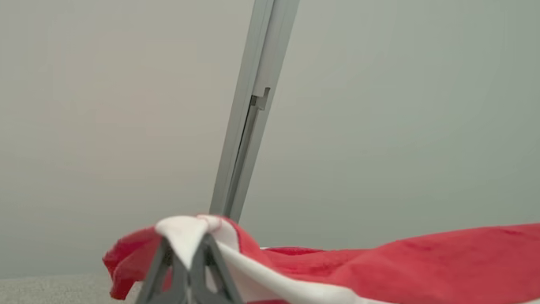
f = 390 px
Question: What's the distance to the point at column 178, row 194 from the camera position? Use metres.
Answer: Roughly 0.599 metres from the viewpoint.

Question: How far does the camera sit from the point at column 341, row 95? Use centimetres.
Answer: Around 70.5 centimetres.

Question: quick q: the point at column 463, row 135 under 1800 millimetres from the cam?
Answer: Yes.

